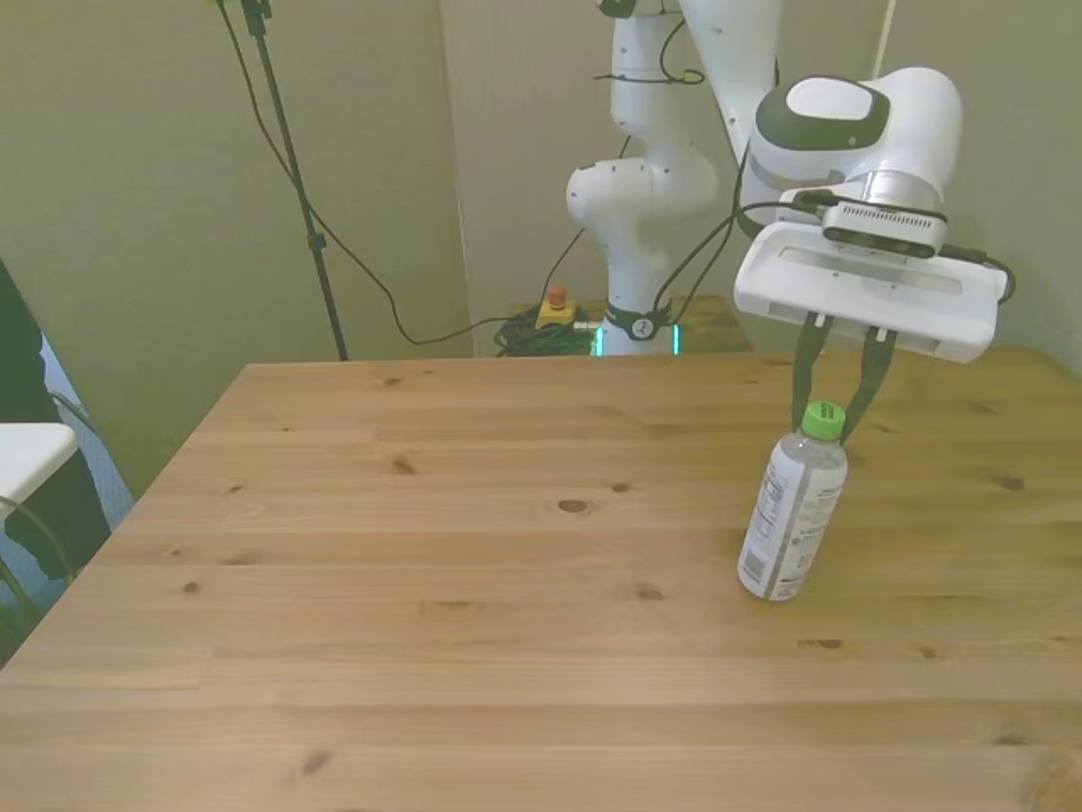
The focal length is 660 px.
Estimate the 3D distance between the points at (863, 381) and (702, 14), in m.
0.432
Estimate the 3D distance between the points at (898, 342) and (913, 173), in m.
0.142
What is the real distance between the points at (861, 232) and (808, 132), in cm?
9.8
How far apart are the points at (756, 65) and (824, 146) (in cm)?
21.1
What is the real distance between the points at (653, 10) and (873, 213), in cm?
47.9
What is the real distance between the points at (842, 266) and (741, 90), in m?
0.288
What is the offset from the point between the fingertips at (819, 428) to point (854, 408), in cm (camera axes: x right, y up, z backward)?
2.3, 1.6, 1.2
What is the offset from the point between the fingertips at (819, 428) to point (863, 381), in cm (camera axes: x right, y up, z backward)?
3.2, 3.7, 0.5
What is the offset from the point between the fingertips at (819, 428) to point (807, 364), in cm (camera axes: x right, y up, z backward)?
-0.5, 5.1, -1.1
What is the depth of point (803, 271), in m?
0.555
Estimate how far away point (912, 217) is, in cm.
52.6
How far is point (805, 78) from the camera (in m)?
0.576
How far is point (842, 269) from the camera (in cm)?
55.0
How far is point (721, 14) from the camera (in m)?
0.677
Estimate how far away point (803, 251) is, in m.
0.565
